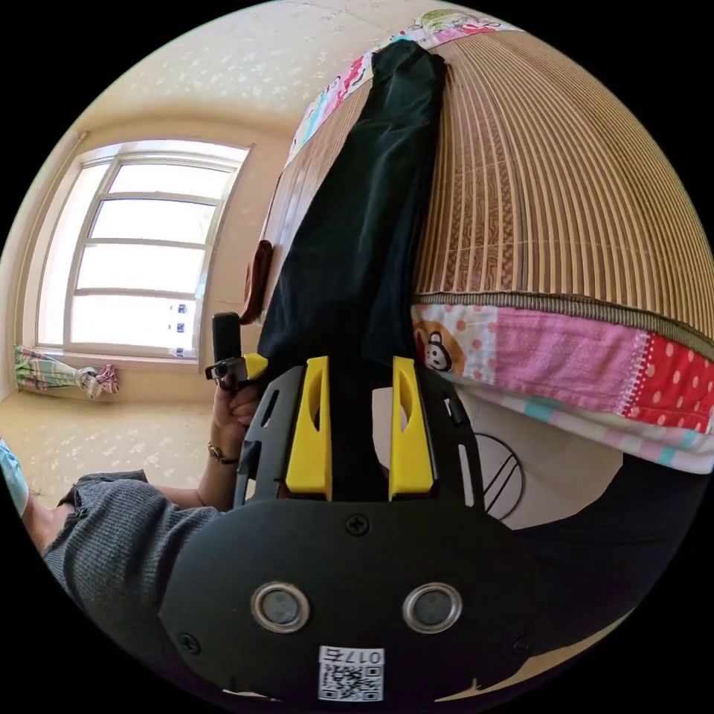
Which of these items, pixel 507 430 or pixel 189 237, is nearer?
pixel 507 430

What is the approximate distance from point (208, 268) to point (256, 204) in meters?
0.524

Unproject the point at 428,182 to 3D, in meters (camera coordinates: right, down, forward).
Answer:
(0.072, -0.182, 0.154)

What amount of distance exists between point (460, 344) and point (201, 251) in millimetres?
1640

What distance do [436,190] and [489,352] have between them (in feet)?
0.536

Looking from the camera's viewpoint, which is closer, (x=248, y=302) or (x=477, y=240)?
(x=477, y=240)

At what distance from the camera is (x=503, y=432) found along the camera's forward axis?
558 millimetres

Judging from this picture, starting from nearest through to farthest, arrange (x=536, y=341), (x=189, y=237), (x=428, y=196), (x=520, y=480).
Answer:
(x=536, y=341) < (x=428, y=196) < (x=520, y=480) < (x=189, y=237)

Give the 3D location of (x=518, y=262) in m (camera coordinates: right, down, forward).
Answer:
(0.106, -0.067, 0.102)

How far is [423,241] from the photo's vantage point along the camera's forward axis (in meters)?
0.169

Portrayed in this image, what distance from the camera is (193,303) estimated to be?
109.9cm

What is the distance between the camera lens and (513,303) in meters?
0.107

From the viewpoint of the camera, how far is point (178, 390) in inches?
43.42

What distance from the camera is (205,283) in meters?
1.057

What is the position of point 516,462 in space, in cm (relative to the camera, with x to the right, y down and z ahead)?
(51.0, 30.9, 50.5)

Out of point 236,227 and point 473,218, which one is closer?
point 473,218

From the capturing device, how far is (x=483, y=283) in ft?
0.410

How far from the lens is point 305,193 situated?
445 millimetres

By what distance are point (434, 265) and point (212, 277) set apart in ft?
4.648

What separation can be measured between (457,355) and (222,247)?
1490mm

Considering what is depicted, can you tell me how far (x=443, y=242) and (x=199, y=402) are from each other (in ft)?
5.340

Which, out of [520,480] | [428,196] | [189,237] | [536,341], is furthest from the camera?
[189,237]

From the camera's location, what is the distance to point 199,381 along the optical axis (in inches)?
46.49
